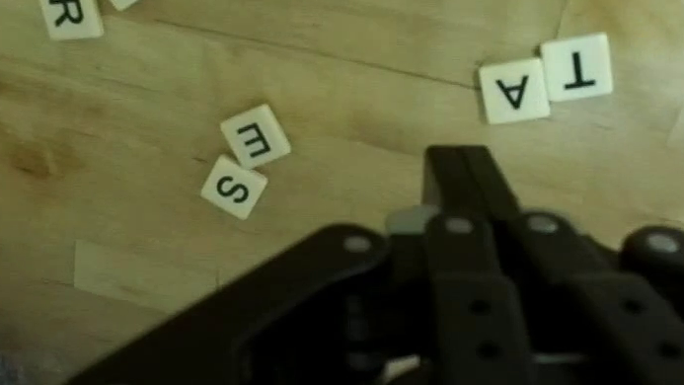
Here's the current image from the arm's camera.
the tile seen at (515, 91) depth estimate (m) = 0.221
the tile seen at (515, 91) real width (m) = 0.019
